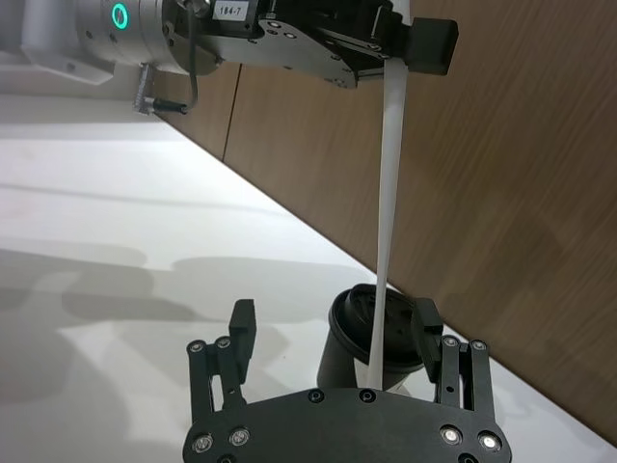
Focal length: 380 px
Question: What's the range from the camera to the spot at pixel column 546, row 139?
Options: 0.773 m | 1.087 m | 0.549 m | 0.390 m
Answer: 0.390 m

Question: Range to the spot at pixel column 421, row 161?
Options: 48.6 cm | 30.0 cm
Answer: 48.6 cm

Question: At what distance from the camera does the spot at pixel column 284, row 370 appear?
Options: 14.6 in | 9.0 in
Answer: 14.6 in

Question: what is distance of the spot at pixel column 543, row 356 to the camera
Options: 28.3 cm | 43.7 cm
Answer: 43.7 cm

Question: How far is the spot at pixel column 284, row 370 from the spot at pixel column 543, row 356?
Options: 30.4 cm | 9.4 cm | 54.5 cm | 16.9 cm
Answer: 30.4 cm

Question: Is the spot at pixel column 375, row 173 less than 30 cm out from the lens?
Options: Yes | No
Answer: No

